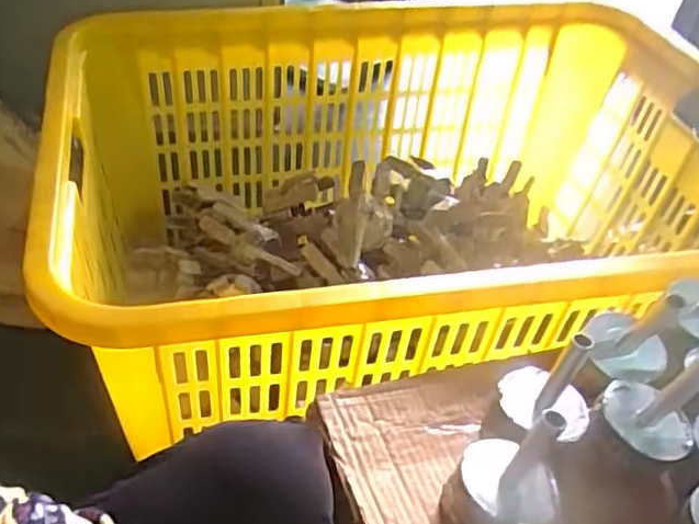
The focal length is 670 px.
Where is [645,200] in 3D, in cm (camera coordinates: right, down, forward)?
(41.3, -8.2, 100.3)

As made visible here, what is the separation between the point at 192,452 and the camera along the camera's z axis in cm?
39.0

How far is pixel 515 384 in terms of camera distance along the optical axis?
47.4cm

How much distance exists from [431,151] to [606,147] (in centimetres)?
26.4

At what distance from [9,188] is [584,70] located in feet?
3.062

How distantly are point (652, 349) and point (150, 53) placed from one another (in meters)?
0.694

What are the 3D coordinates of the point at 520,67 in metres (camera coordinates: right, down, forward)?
(0.255, -0.294, 1.087)

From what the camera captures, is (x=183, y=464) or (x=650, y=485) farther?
(x=650, y=485)

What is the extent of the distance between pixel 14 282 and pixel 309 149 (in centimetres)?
51.0

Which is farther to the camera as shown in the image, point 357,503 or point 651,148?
point 651,148

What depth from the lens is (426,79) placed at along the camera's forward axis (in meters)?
1.060

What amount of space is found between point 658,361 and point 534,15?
2.193 ft

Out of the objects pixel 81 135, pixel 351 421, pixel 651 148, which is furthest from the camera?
pixel 651 148

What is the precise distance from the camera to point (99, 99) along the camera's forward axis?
93.5 centimetres

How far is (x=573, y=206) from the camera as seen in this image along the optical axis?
3.788ft

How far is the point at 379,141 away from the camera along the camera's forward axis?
3.694ft

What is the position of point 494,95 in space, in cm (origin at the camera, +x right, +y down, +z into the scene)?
(22.3, -25.8, 111.5)

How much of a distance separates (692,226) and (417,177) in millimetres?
374

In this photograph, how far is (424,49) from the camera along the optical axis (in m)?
1.029

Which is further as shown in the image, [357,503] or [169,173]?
[169,173]

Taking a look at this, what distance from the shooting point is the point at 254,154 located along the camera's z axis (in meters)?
1.040

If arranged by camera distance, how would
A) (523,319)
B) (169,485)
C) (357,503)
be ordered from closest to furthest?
(169,485) → (357,503) → (523,319)

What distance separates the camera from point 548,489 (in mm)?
416
